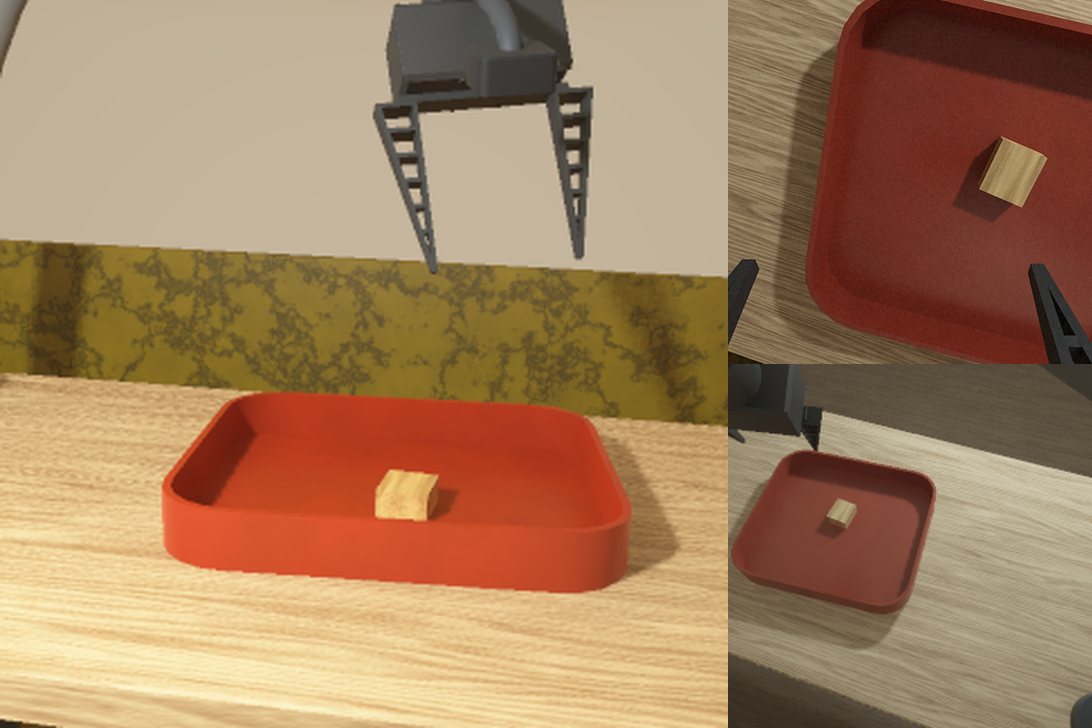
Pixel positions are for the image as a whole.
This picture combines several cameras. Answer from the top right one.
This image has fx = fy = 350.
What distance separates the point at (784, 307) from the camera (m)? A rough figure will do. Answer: Maybe 0.35m.
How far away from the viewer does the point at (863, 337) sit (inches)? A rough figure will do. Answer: Around 14in.
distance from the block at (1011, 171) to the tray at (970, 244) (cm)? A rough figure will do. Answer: Around 8cm.
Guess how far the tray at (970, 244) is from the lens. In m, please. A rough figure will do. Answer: That's 0.30m.
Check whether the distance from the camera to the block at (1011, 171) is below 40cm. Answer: yes
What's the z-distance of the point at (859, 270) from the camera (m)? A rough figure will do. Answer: The point at (859, 270) sits about 0.33m away.
